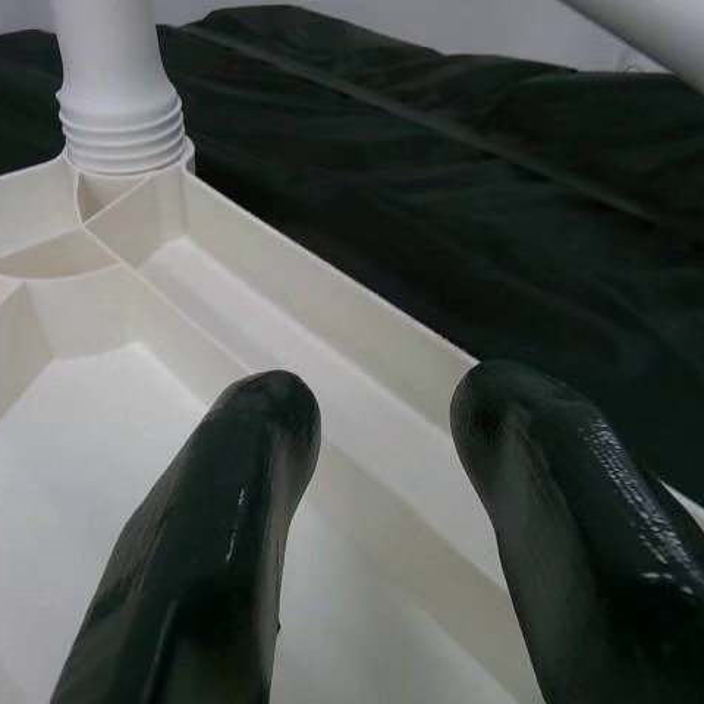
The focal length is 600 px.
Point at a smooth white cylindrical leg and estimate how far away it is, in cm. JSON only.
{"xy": [121, 106], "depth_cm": 22.5}
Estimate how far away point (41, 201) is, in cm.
22.1
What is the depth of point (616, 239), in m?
0.290
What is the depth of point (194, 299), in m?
0.233
